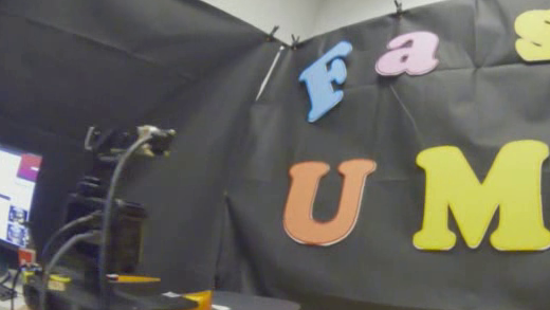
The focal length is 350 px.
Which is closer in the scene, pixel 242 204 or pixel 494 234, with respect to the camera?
pixel 494 234

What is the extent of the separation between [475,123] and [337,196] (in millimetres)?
475

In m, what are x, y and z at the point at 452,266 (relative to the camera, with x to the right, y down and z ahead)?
(0.409, 0.294, 0.697)

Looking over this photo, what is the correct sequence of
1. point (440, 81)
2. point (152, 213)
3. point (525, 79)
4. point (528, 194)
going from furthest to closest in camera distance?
point (152, 213)
point (440, 81)
point (525, 79)
point (528, 194)

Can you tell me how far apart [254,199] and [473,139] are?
776 millimetres

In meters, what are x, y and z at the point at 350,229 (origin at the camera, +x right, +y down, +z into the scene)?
(0.214, 0.237, 0.953)

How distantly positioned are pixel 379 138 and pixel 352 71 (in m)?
0.399

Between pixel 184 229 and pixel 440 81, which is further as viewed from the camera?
pixel 184 229

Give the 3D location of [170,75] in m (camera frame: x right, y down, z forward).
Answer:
(-0.480, -0.393, 1.429)

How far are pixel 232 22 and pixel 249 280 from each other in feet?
4.263

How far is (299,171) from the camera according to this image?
3.970 feet

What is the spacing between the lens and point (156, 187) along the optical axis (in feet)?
3.952

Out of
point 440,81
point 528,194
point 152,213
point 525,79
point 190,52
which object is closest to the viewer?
point 528,194

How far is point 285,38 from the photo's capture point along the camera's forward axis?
70.17 inches

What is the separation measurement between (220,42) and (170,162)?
0.656 meters

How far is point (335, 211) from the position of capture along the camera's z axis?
1.025 metres

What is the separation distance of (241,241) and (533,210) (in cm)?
97.0

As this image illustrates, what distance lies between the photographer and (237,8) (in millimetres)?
2413

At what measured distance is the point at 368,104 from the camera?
3.789ft

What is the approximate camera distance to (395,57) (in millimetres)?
1192

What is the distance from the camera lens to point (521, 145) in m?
0.699

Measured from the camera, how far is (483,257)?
0.652 m

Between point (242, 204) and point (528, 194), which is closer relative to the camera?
point (528, 194)
